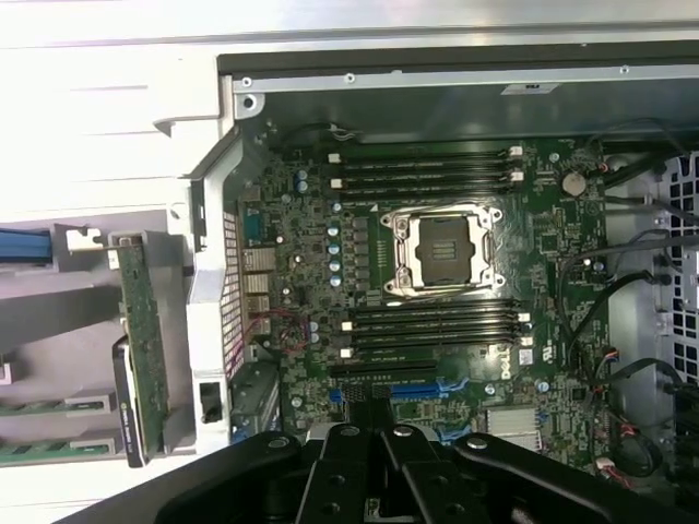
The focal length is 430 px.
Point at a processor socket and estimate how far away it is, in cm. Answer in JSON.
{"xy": [442, 245], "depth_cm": 35.7}
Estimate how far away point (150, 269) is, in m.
0.363
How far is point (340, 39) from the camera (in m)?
0.367
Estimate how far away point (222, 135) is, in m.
0.207
